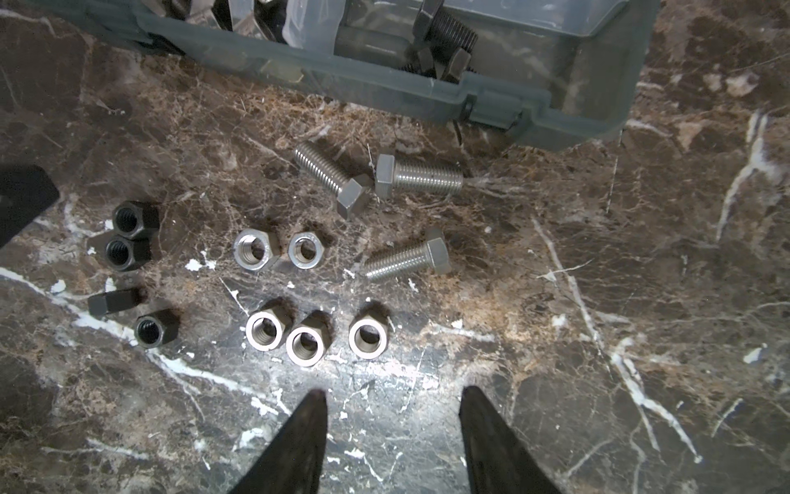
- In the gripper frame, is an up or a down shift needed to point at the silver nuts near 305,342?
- The gripper should go down.
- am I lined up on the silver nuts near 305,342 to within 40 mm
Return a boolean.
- false
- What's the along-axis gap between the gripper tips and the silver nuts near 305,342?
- Around 2.9 in forward.
